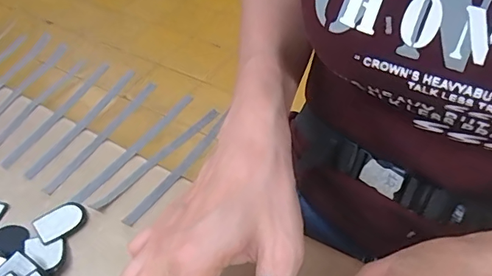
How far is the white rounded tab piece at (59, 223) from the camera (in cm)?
32.0
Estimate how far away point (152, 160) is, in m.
0.358
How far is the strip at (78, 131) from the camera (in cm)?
38.9
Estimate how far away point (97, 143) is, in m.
0.370
